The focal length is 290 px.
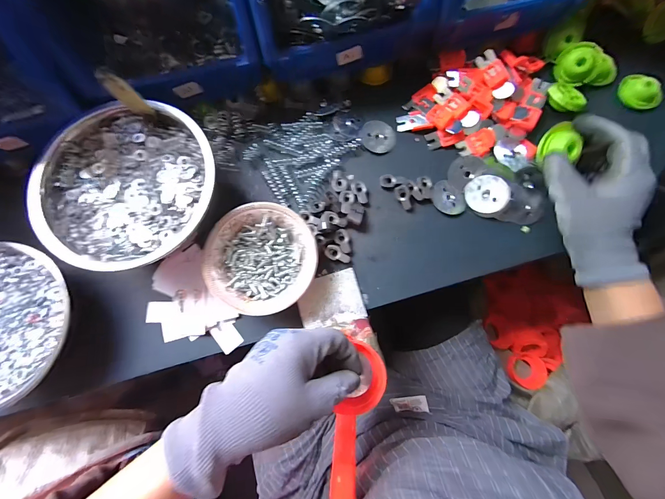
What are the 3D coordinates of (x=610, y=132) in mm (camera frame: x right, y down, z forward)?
(257, -108, 268)

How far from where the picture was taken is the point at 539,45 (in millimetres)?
389

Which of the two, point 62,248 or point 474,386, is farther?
point 474,386

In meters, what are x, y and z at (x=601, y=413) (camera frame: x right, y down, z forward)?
(0.297, 0.181, 0.321)

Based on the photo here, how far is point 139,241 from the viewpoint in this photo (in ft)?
1.001

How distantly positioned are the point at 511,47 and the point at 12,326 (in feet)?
2.263

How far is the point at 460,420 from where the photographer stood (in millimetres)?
408

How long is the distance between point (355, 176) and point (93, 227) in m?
0.305

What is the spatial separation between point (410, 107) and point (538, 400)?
0.594 metres

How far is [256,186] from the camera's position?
0.378m

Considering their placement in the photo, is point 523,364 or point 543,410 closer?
point 543,410

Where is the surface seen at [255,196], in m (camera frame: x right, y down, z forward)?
(-0.100, -0.069, 0.378)

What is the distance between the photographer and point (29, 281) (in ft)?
1.036

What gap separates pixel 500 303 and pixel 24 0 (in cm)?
97.0

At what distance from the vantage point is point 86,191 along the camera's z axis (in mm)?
320

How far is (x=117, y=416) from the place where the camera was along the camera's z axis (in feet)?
1.522

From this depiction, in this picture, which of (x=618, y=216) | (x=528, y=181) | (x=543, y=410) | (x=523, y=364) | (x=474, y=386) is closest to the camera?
(x=618, y=216)

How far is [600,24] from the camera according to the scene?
519 millimetres

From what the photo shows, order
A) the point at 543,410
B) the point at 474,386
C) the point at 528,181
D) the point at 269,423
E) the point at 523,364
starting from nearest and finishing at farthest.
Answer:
the point at 269,423 → the point at 528,181 → the point at 474,386 → the point at 543,410 → the point at 523,364

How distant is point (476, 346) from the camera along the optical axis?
1.481 ft

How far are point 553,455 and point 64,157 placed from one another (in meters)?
0.748

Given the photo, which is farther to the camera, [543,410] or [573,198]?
[543,410]

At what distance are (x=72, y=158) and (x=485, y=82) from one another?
0.503 m
